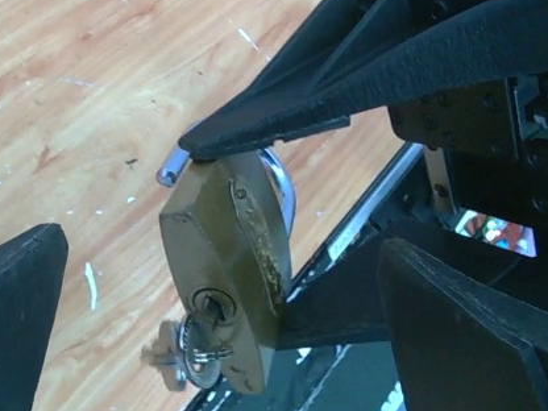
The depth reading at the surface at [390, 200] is 53.6 cm.
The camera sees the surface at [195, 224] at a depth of 14.1 cm.
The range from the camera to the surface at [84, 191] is 41.7 cm.
